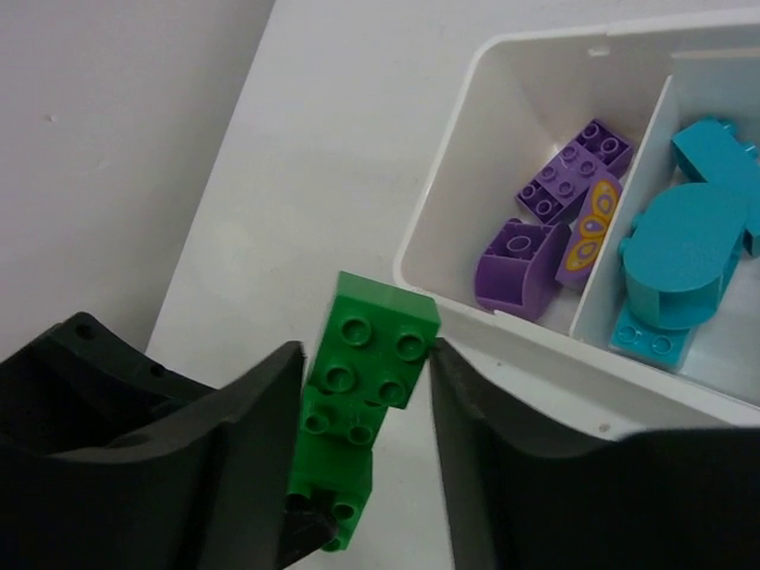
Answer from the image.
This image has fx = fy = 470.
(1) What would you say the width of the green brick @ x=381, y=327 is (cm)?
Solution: 3.1 centimeters.
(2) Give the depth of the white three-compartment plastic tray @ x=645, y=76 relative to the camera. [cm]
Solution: 21.6 centimeters.
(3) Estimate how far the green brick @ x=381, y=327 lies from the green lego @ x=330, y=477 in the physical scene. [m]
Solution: 0.055 meters.
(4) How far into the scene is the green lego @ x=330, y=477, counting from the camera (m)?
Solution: 0.152 meters.
